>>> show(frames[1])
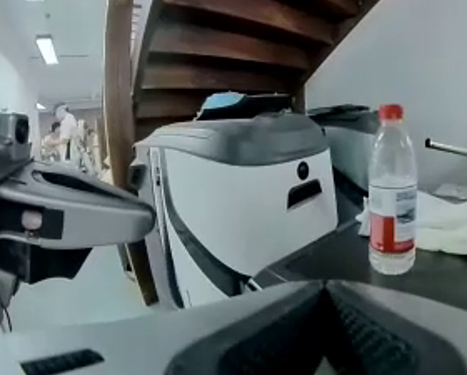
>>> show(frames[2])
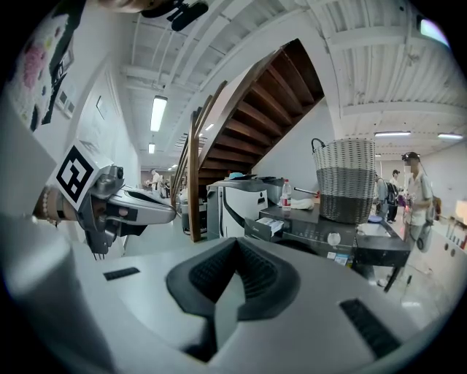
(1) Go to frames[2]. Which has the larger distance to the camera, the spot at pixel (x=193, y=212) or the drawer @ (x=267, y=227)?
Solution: The spot at pixel (x=193, y=212).
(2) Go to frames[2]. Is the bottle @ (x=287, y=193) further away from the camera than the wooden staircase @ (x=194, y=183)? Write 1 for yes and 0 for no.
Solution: 0
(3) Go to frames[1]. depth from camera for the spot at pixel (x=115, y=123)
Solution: 1424 millimeters.
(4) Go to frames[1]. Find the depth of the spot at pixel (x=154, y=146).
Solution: 790 millimeters.
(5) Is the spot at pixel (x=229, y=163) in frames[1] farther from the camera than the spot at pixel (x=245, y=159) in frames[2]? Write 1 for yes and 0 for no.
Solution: 0
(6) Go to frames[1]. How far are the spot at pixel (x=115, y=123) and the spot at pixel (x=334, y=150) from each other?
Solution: 1191 millimeters.
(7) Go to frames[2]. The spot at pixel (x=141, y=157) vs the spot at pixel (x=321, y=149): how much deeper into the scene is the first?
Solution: 3305 millimeters.
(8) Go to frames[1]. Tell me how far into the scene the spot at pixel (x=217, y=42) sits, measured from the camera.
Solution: 1351 millimeters.
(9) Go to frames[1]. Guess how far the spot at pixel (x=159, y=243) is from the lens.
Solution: 879 millimeters.
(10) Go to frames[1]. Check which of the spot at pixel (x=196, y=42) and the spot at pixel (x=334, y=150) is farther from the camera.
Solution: The spot at pixel (x=196, y=42).
